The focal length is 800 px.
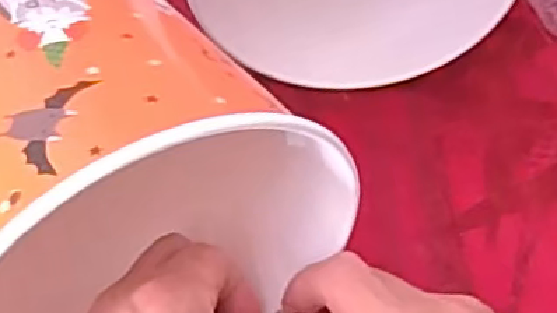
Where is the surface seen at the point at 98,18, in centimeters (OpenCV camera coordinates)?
(-6.4, -4.9, 28.5)

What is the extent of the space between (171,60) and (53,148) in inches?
2.15

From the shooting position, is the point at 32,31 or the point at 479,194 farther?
the point at 479,194

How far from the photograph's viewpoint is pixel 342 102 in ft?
1.468

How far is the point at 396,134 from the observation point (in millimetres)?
440

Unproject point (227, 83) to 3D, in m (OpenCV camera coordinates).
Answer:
(-0.017, -0.025, 0.274)

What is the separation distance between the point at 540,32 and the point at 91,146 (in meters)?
0.335

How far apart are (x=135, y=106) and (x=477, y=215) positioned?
22.7 centimetres

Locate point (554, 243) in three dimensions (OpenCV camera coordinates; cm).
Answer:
(14.0, 4.5, 40.5)

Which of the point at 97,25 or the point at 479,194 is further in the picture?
the point at 479,194

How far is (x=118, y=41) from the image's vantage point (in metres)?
0.275

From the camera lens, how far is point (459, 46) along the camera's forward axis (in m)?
0.431

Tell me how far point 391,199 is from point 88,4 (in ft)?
0.641

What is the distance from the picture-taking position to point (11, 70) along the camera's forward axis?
265 millimetres

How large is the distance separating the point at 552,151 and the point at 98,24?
26.6cm

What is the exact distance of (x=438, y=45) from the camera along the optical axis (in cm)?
43.6

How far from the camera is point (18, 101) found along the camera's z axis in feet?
0.838

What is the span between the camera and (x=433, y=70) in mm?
445

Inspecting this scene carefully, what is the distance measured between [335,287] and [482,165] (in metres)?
0.159

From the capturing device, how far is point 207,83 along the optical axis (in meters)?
0.267
